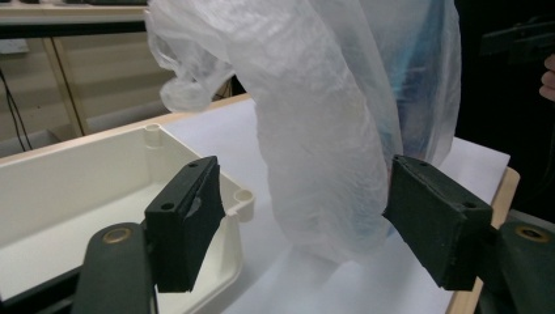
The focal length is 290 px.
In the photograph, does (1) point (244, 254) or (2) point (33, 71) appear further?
(2) point (33, 71)

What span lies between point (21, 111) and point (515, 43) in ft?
5.263

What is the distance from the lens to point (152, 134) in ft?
1.141

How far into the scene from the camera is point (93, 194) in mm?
328

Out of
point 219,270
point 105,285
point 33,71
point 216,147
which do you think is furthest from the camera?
point 33,71

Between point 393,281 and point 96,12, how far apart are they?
1.537 m

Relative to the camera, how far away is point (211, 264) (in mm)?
283

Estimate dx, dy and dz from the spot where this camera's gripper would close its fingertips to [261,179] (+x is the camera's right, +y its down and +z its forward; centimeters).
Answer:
(-3.4, 2.5, 29.5)

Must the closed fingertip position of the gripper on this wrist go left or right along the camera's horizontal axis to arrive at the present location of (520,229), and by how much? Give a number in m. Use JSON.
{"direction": "right", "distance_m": 0.044}

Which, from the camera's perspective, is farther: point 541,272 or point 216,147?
point 216,147

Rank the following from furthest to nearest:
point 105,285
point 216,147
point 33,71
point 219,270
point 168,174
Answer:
point 33,71 > point 216,147 > point 168,174 > point 219,270 > point 105,285

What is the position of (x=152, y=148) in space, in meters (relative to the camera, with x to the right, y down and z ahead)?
(-0.157, -0.011, 0.356)

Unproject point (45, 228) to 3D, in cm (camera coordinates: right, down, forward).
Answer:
(-24.9, 7.6, 30.1)

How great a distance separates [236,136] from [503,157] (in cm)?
49.1

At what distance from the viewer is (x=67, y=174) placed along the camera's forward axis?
0.988 feet

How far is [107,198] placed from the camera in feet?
1.124

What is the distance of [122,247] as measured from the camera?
0.199 ft

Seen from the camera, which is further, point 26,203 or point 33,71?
point 33,71

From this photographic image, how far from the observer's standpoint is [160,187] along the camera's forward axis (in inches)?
14.73

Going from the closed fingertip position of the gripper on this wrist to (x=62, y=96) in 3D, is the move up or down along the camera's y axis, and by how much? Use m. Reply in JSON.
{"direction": "up", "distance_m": 0.287}

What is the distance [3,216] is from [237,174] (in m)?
0.252

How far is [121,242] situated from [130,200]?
325 mm

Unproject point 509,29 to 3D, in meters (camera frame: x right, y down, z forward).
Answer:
(0.279, -0.154, 0.340)

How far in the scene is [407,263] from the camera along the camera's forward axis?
11.98 inches

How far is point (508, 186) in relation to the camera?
17.92 inches

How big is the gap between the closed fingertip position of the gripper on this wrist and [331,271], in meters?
0.212

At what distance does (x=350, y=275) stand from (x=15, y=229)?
0.340 meters
